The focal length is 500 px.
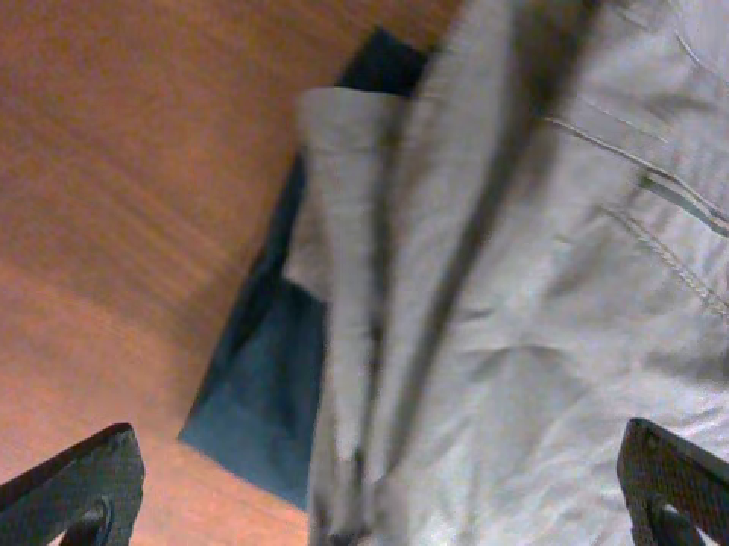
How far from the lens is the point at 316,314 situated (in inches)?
9.27

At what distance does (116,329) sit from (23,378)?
50mm

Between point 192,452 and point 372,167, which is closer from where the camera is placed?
point 372,167

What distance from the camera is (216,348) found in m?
0.24

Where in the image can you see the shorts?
[626, 304]

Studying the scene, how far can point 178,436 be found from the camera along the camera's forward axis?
247 millimetres

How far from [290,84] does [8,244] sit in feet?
0.50

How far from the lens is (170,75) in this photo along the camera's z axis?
235 mm

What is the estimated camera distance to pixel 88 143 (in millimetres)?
236

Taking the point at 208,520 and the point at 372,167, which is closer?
the point at 372,167

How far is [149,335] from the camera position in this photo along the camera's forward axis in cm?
24.3

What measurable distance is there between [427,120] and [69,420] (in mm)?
222

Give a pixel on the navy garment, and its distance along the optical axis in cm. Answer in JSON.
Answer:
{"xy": [269, 385], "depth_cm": 23.8}

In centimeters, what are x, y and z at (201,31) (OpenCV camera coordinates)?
(-7.7, -11.4, 23.4)

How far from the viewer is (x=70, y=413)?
24.4 cm

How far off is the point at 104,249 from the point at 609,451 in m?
0.26

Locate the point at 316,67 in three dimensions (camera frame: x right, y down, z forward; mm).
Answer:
(-23, -99, 237)

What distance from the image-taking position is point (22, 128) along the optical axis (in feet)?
0.77
